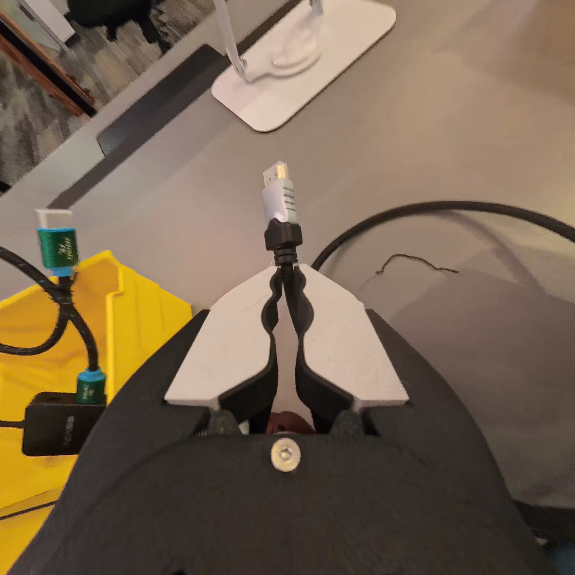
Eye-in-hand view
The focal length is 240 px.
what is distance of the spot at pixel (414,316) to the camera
From the lens, the spot at pixel (414,316) is about 19.3 centimeters away.
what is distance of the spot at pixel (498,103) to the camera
From the lens, the spot at pixel (498,103) is about 22.7 centimeters away.
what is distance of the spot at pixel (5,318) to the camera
From the lens, the spot at pixel (5,318) is about 19.7 centimeters away.
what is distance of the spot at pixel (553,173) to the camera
From the lens, the spot at pixel (553,173) is about 19.4 centimeters away.
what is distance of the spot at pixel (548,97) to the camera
From the lens, the spot at pixel (548,97) is about 21.4 centimeters away.
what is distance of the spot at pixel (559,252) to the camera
From the lens, the spot at pixel (559,252) is about 17.8 centimeters away.
